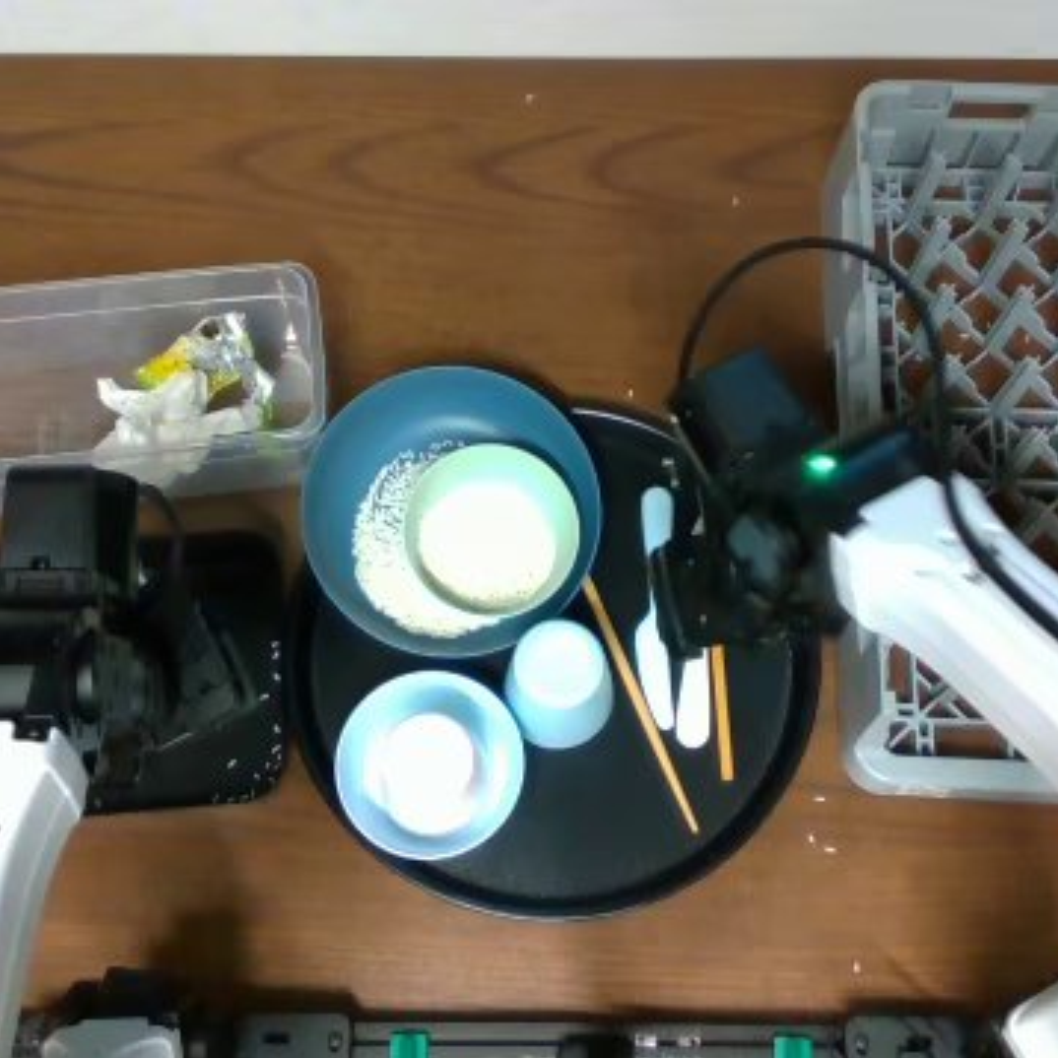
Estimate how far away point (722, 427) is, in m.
0.676
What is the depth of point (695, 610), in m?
0.752
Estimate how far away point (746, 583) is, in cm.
71.3
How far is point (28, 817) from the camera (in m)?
0.489
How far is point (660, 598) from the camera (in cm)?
77.3
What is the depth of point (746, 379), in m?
0.661
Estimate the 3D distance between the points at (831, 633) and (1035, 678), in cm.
29.1
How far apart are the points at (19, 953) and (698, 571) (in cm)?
41.4
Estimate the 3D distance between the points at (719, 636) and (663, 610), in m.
0.038
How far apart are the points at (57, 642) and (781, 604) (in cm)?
36.4
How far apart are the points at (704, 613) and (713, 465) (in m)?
0.103
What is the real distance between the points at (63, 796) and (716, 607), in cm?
37.8
